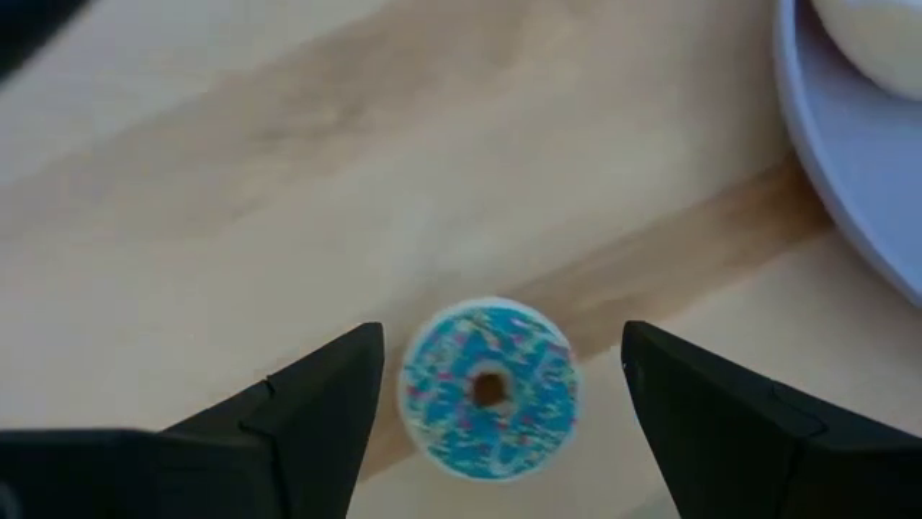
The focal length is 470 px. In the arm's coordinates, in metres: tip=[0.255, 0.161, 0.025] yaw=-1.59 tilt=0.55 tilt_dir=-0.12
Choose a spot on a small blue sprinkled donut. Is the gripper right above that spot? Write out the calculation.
Small blue sprinkled donut: pixel (490, 389)
Spot straight below the gripper: (507, 346)
Gap right in the picture ≈ -0.005 m
Gap up in the picture ≈ -0.009 m
Picture right, in the arm's axes = (cos(yaw), sin(yaw)) = (cos(-1.59), sin(-1.59)) = (-0.019, -1.000)
Picture up, in the arm's axes = (-sin(yaw), cos(yaw)) = (1.000, -0.019)
Move = gap right · picture right + gap up · picture up = -0.005 · (-0.019, -1.000) + (-0.009) · (1.000, -0.019) = (-0.009, 0.005) m
Goal = tip + move = (0.255, 0.161) + (-0.009, 0.005) = (0.246, 0.166) m
Length of the move = √((-0.009)² + 0.005²) = 0.010 m
Lined up (within 0.02 m)? 0.010 < 0.02, so yes
